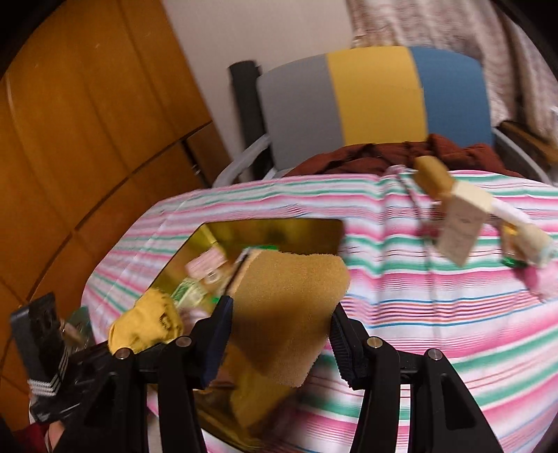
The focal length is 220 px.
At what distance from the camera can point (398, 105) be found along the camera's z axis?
25.09 inches

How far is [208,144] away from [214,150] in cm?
6.8

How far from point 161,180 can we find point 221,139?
0.62 m

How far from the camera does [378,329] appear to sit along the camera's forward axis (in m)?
0.20

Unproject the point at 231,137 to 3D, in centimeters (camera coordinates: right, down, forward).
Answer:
(-33.0, -75.9, 136.9)

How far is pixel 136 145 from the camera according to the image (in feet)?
2.61

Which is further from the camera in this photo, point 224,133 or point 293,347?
point 224,133

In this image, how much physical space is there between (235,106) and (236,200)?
1.05 meters

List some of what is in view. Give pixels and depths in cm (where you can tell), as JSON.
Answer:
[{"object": "rolled cloth", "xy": [534, 244]}, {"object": "striped tablecloth", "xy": [453, 314], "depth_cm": 16.8}, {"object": "cream carton", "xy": [460, 223], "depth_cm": 18.0}, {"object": "tan sponge", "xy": [289, 307], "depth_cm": 9.8}, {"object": "tan block", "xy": [432, 174], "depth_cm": 28.8}]

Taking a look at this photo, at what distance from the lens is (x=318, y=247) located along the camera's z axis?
12.42 inches

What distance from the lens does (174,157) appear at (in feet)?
3.36

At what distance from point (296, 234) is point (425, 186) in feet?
0.86

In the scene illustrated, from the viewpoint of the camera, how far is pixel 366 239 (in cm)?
29.7

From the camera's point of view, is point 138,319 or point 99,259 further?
point 99,259

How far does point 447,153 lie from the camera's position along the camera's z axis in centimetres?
46.7

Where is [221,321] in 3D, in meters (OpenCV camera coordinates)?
(-0.026, 0.036, 0.093)

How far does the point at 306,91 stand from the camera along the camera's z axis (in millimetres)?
775

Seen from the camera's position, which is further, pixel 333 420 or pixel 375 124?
pixel 375 124
